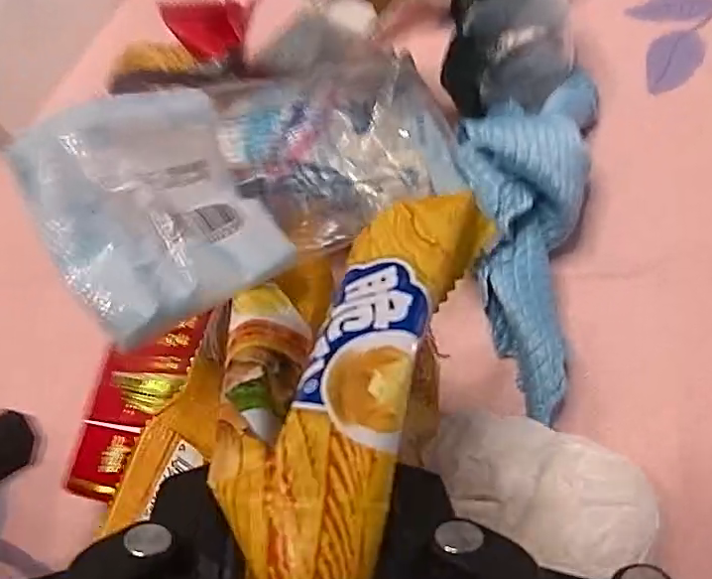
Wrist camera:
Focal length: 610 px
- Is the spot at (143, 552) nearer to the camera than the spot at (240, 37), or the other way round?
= spot at (143, 552)
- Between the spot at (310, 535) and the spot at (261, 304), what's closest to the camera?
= spot at (310, 535)
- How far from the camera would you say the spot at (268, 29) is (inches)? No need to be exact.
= 14
